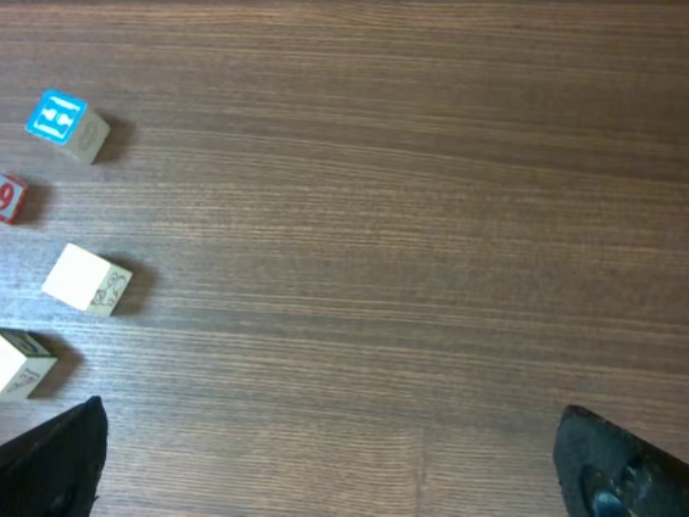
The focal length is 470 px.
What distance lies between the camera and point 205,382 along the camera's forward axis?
0.272 metres

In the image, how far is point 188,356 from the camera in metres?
0.276

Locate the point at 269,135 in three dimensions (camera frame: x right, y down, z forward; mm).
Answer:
(-51, -82, 310)

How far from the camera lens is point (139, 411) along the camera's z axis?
0.881ft

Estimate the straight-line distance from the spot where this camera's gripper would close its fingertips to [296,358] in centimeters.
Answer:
18.4

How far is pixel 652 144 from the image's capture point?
308 mm

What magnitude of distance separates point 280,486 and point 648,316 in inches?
9.30

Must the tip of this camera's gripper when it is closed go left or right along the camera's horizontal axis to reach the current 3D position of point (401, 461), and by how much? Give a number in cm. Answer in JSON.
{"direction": "right", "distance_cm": 3.4}

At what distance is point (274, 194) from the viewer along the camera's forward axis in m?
0.300

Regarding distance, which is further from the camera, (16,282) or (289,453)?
(16,282)

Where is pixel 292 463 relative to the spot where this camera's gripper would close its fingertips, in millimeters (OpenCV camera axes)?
(-27, 81, 167)

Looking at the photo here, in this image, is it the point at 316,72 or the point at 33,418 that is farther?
the point at 316,72

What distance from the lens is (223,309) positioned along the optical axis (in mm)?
283

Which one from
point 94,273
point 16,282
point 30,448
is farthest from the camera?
point 16,282

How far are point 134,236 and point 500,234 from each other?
0.761 ft

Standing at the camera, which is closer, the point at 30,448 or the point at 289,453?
the point at 30,448

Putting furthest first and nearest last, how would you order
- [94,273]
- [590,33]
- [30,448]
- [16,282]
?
[590,33]
[16,282]
[94,273]
[30,448]

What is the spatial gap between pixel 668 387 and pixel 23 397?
14.70 inches

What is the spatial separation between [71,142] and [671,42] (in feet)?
1.334

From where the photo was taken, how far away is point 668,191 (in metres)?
0.299

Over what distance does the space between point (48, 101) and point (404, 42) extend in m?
0.237

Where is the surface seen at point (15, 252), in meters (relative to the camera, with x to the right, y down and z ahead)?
(-0.213, -0.004, 0.292)

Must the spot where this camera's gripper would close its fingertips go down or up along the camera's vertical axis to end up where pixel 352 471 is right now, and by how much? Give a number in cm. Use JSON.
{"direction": "down", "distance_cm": 8.5}

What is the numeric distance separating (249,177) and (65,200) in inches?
4.83

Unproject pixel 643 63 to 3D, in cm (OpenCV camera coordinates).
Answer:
(20.5, -13.4, 32.2)

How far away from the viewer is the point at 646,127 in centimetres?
31.1

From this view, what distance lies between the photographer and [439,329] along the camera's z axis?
279mm
